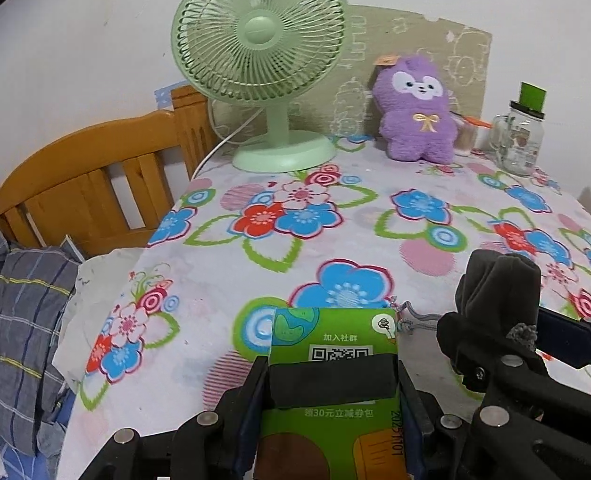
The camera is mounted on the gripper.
Estimate how far the point at (137, 286) lies from the point at (436, 164) in the physical scene. Report lengths in mm. No need to be exact. approx. 460 mm
How far from the camera would you say the point at (137, 286) is (mm)? No need to be exact. approx. 249 mm
Between the point at (445, 73) and the point at (567, 249), what's closest to the camera? the point at (567, 249)
Give me the range from the camera to the point at (363, 79). Report lengths in mm. No need to be exact. approx. 494 mm
Give me the depth of the point at (428, 94). Report lengths in mm. No need to be exact. approx. 407 mm
Depth of the point at (271, 293) from the viewer (mm)? No need to be exact. approx. 229 mm
Give me the direct distance from the point at (567, 249) to the point at (363, 79). Report lengths in mm. No need to be exact. approx. 452 mm
Range to the point at (436, 164) (mm)? No need to be exact. approx. 437 mm
